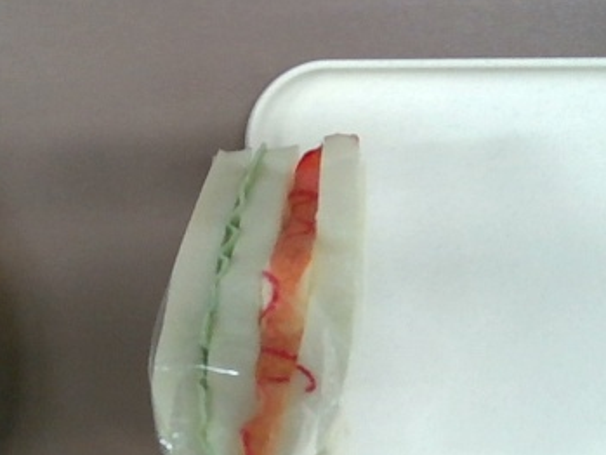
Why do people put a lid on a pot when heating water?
To heat it faster

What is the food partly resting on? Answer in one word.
Tray

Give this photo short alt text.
Wrapped sandwich on a pale tray's edge

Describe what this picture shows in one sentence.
A sandwich in clear wrapping, with green and orange-red layers between pale slices, lies over the edge of a pale tray on a grey-brown surface.

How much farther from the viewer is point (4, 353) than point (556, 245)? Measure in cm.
6.0 centimetres

